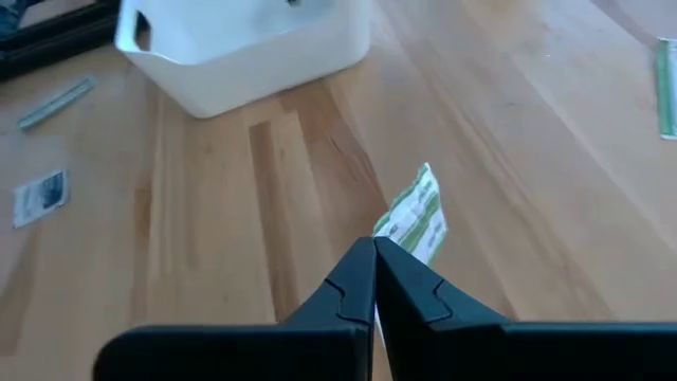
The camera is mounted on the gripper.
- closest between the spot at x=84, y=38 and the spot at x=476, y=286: the spot at x=476, y=286
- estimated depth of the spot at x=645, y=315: 17.1 centimeters
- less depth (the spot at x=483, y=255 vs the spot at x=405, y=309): the spot at x=405, y=309
